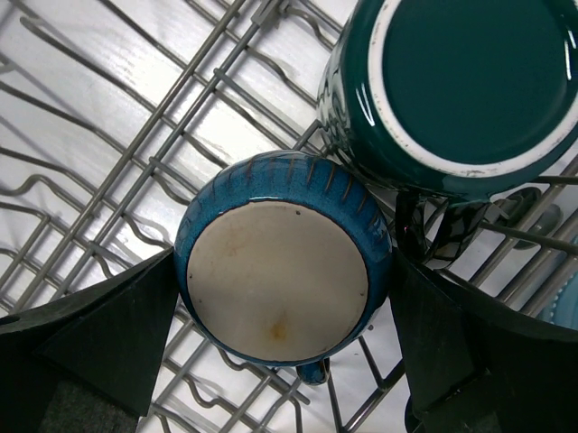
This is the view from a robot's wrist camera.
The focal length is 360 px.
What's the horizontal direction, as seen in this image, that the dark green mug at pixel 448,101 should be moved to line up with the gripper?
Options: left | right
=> left
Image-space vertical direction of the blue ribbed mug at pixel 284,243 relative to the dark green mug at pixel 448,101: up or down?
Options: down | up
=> down
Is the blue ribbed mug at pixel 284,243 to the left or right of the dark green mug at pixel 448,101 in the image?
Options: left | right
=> left
